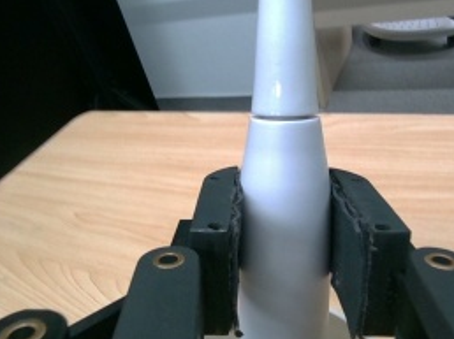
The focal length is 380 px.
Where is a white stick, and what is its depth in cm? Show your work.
Pixel: (284, 297)
Edges: (241, 175), (328, 175)
Size in the image = 328 - 241 = 87 px
Real size ~ 2.1 cm
Depth = focal length * real size / size in the image = 380 * 2.1 / 87 = 9.2 cm
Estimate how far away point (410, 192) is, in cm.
29.3
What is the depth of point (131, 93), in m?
1.602
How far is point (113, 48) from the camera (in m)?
1.496
